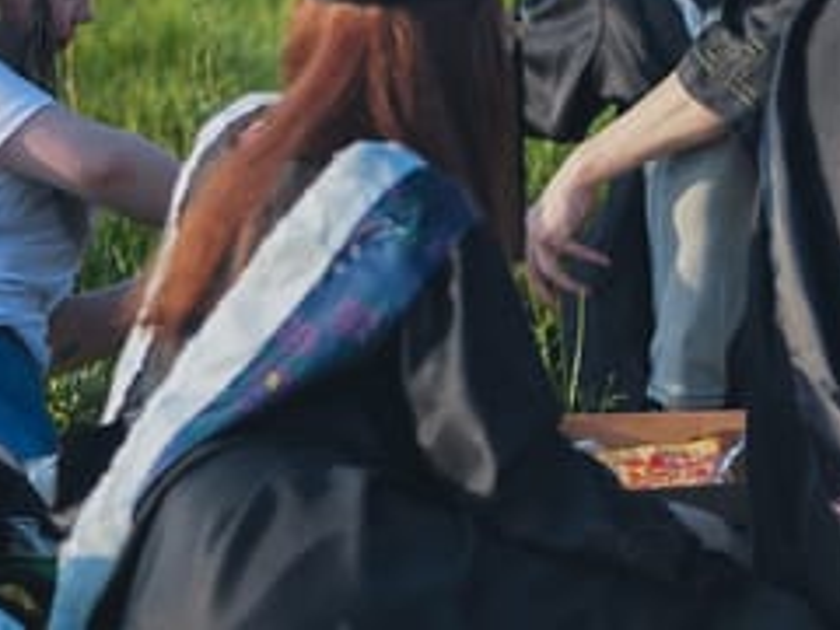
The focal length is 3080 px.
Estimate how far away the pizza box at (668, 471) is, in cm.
520.7
